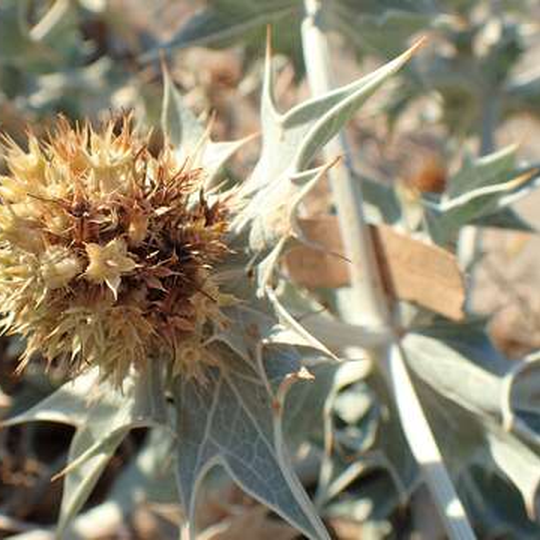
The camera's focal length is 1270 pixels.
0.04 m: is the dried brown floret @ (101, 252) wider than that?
no
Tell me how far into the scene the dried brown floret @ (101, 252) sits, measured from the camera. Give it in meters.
Its depth is about 0.114 m.
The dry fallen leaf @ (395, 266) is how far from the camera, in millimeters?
Approximately 141 mm.
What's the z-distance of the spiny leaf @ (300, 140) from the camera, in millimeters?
Around 123 mm.
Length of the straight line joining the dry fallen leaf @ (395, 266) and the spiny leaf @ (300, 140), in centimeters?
Just about 2.5 cm.
